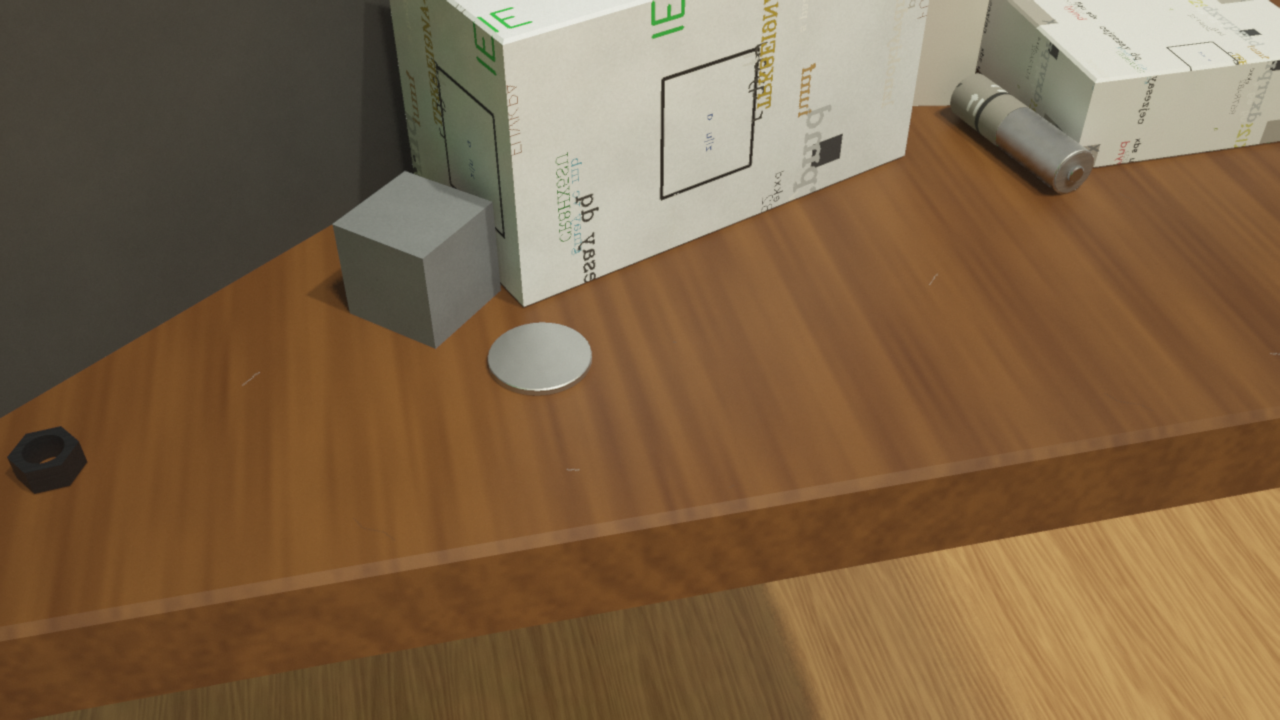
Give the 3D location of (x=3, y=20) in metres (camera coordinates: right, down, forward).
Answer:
(-0.128, -0.068, 0.250)

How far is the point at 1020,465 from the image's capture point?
0.917 feet

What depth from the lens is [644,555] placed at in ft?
0.886

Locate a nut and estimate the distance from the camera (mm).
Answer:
(43, 450), 276 mm

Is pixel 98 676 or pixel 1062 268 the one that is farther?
pixel 1062 268

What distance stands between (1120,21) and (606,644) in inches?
28.81

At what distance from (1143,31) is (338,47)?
0.234 m

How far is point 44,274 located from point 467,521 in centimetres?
11.4

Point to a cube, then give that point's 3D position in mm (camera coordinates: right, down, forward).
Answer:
(418, 258), at (-52, -24, 289)

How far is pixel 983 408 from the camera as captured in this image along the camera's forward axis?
290mm

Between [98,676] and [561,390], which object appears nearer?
[98,676]

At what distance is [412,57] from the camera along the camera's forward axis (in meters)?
0.319

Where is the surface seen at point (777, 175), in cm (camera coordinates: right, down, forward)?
(3.8, -5.1, 34.5)

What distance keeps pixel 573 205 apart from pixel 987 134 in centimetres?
14.1

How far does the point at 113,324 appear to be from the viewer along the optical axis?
0.302 meters

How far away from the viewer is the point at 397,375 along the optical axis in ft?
0.980

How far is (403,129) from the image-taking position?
1.161 feet

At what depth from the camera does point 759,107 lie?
326 millimetres
